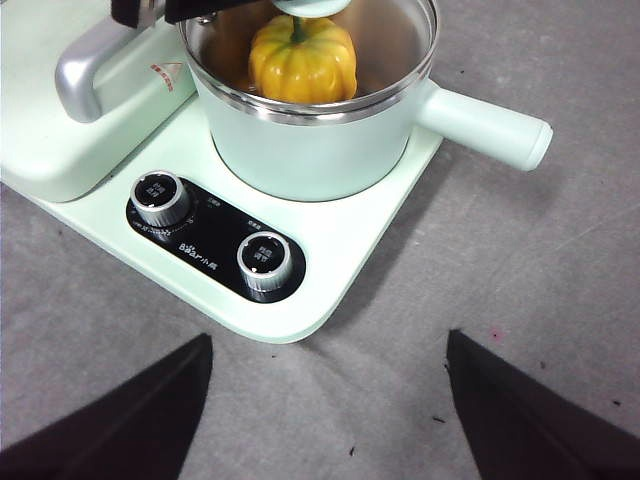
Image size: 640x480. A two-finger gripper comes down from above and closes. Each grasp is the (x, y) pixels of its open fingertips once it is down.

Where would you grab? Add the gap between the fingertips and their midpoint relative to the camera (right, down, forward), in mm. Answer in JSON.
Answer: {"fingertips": [[224, 273], [307, 257]], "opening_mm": 54, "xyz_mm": [-40, 18, 289]}

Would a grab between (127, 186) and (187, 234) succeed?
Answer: Yes

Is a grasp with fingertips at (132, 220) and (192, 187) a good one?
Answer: Yes

